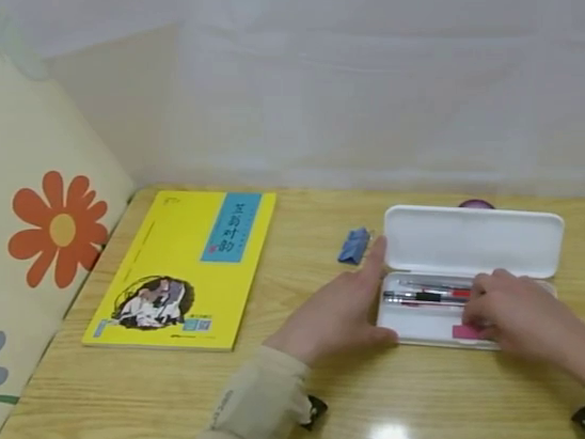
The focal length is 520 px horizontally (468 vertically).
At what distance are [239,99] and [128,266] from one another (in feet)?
0.85

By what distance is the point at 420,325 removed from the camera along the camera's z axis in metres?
0.57

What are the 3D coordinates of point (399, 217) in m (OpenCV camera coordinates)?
(0.121, -0.002, 0.584)

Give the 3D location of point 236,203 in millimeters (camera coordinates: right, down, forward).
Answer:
(-72, -24, 729)

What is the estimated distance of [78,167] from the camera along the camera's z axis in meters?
0.68

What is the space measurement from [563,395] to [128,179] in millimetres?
609

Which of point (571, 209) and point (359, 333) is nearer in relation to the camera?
point (359, 333)

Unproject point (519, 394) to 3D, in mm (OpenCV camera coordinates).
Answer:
(231, 198, 509)

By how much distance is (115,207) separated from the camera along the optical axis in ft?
2.48

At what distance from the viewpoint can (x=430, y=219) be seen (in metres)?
0.58

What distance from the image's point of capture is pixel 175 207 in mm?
742

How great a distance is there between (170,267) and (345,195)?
0.785 feet

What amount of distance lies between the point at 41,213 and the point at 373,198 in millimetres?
380

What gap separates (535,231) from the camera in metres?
0.55

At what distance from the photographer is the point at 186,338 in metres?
0.61

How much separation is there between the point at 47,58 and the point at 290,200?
318 mm

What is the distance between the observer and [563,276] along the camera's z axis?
58.6 centimetres

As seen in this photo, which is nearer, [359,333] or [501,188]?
[359,333]

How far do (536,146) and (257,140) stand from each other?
0.35 metres

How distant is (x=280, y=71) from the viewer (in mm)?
601
